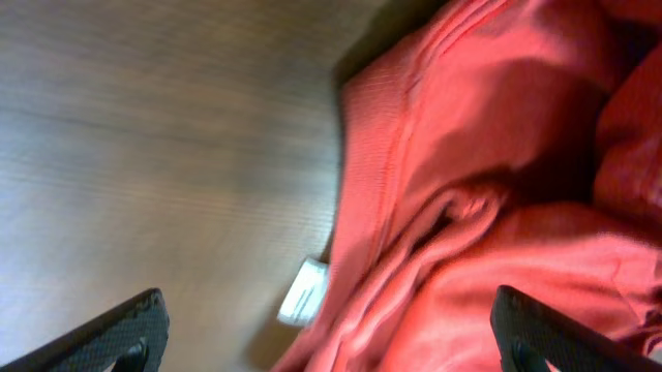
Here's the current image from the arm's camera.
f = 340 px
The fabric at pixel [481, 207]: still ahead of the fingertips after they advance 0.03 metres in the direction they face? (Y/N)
Y.

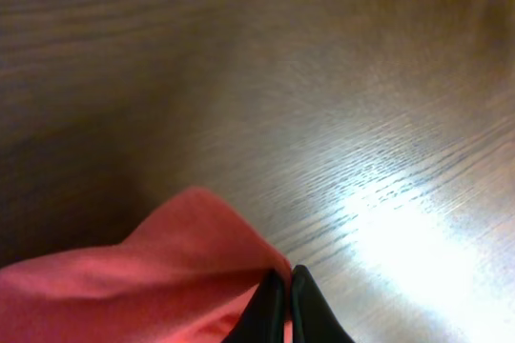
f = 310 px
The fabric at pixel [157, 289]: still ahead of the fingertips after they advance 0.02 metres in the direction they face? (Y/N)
Y.

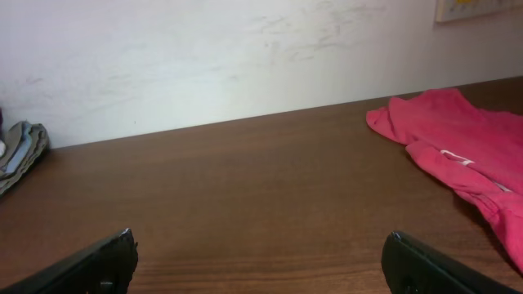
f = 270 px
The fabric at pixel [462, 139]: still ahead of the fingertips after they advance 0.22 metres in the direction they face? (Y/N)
Y.

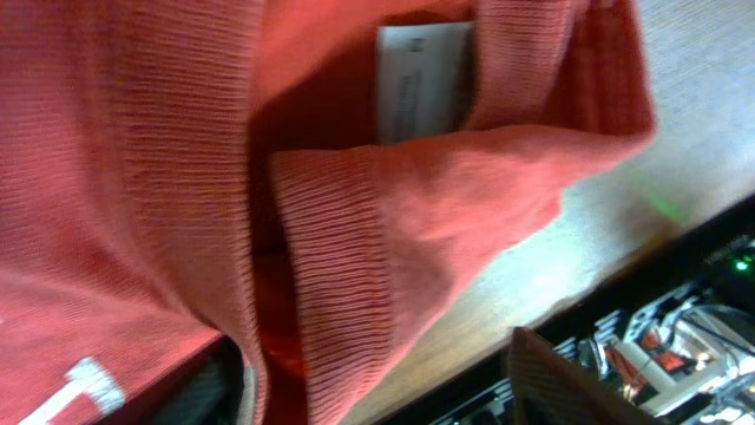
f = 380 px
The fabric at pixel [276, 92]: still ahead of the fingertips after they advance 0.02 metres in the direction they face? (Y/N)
Y.

